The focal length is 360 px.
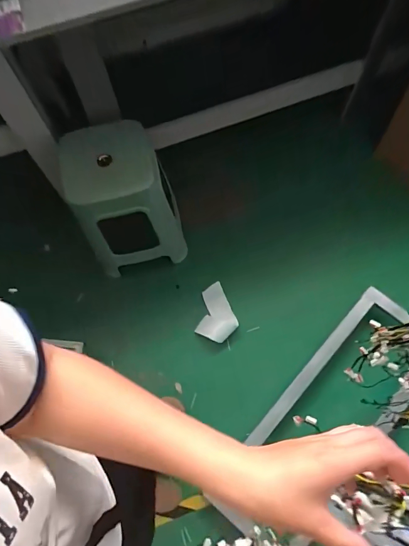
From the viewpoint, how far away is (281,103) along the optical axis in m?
1.479

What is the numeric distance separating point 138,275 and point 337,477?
137.6cm

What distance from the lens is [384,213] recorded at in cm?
178.4

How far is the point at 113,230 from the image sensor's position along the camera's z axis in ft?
4.125

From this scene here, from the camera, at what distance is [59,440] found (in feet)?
1.090

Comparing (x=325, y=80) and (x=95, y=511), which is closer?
(x=95, y=511)

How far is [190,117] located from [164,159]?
21.9cm

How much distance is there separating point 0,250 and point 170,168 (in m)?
0.781

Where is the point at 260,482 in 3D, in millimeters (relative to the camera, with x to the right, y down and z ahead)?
(44, 167, 271)

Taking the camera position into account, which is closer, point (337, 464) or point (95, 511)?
point (337, 464)

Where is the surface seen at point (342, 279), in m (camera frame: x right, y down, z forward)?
(0.803, 0.045, 2.104)

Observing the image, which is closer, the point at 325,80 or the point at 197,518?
the point at 197,518

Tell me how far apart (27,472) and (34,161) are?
1.226 metres

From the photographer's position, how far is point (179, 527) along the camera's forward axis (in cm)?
112.5

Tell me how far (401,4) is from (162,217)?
1025 mm

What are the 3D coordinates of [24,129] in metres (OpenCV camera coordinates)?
(-0.545, -0.429, 1.189)

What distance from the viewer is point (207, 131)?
1479 mm

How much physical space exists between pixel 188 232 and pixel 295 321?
0.925m

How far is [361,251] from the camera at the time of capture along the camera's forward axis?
2002mm

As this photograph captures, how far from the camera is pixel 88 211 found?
1.171m

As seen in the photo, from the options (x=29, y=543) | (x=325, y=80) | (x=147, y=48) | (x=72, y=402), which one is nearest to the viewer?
(x=29, y=543)

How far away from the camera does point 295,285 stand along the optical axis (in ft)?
7.673

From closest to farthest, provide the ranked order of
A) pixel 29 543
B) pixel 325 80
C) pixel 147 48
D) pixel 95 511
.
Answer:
pixel 29 543
pixel 95 511
pixel 325 80
pixel 147 48
